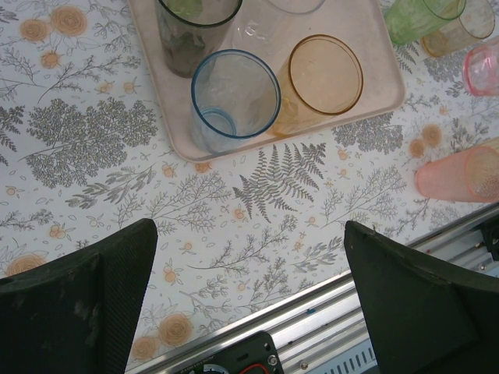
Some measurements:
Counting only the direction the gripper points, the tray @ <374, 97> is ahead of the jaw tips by thirty-four centimetres.
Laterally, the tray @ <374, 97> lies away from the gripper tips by twenty centimetres right.
